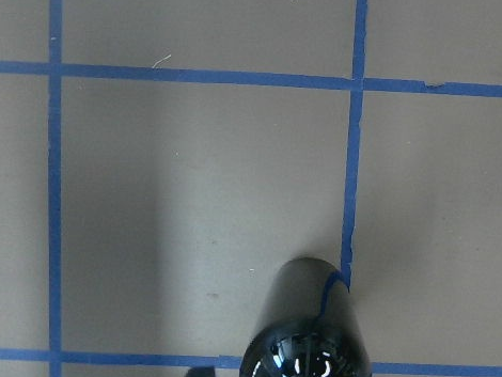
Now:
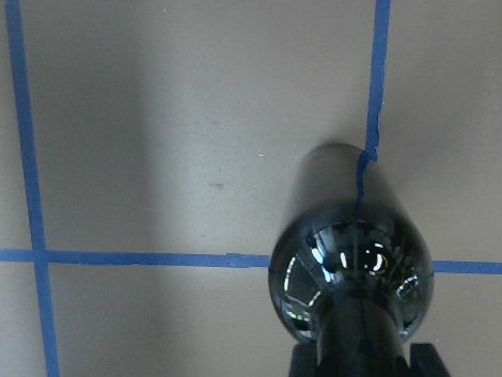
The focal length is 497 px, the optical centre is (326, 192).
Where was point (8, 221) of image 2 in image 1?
[31, 325]
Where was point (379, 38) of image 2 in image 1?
[351, 176]
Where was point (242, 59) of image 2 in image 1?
[238, 191]
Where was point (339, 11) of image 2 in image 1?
[317, 154]
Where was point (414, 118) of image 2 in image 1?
[381, 239]
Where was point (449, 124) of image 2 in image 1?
[411, 245]
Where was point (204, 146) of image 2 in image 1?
[204, 262]
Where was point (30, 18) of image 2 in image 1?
[68, 158]
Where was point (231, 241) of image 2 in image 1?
[223, 345]
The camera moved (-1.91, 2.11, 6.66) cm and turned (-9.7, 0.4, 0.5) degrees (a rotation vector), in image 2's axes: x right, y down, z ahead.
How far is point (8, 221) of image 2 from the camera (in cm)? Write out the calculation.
In image 1: (31, 325)
Lens distortion: small
Corrected for the turn = (31, 325) rotated by (9.7, -0.4, -0.5) degrees = (36, 241)
Disparity in x = 36 - 8 = 28 px
Pixels from centre = 36 - 326 = -290 px
Depth = (focal length * move right - pixels from centre * move ahead) / disparity = (497 * (-1.91) - (-290) * 6.66) / 28 = (-949.27 - (-1931.4)) / 28 = 982.13 / 28 = 35.1 cm
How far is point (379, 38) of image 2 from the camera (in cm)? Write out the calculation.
In image 1: (351, 176)
Lens distortion: small
Corrected for the turn = (351, 176) rotated by (9.7, -0.4, -0.5) degrees = (347, 90)
Disparity in y = 90 - 38 = 52 px
Pixels from centre = 90 - 192 = -102 px
Depth = (focal length * move down - pixels from centre * move ahead) / disparity = (497 * 2.11 - (-102) * 6.66) / 52 = (1048.67 - (-679.32)) / 52 = 1727.99 / 52 = 33.2 cm
